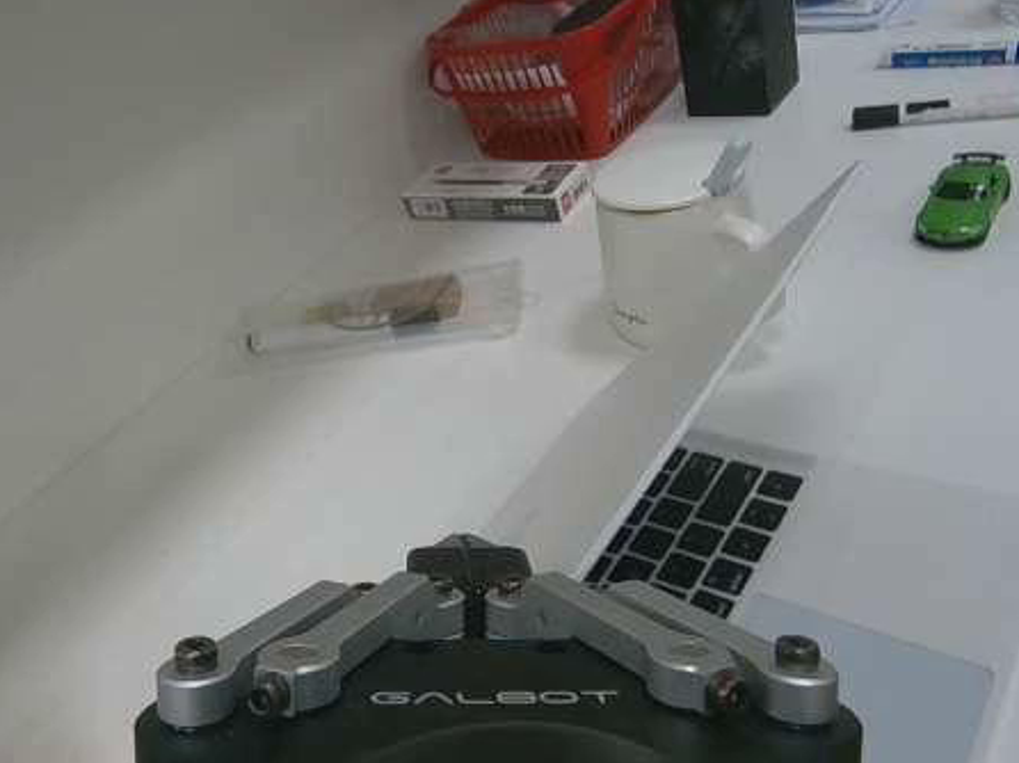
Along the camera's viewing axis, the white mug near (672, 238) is 47.8 centimeters out.
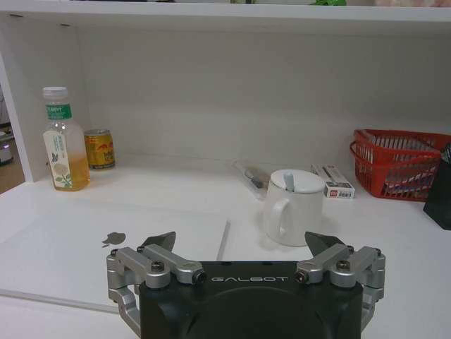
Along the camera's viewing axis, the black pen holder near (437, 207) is 51.3 centimeters out.
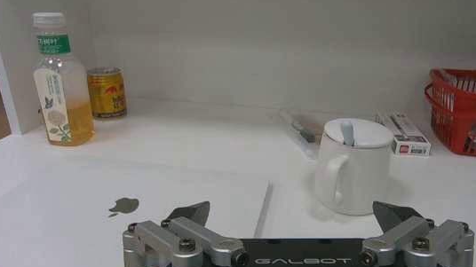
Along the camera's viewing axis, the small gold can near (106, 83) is 64.3 centimeters out.
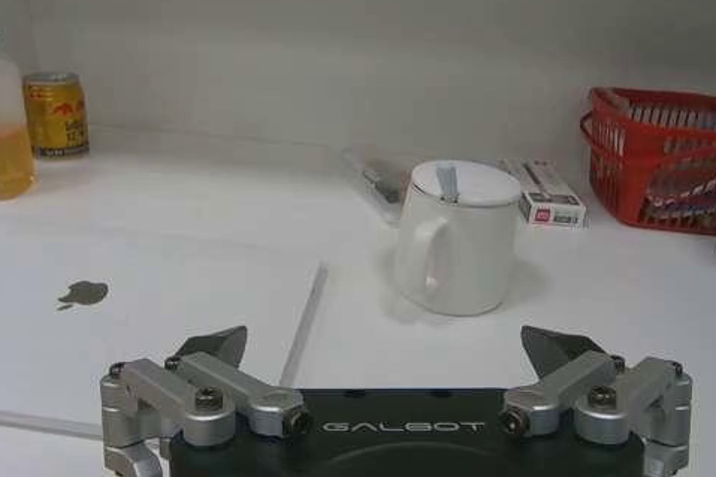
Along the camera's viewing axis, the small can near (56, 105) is 65.0 centimeters out.
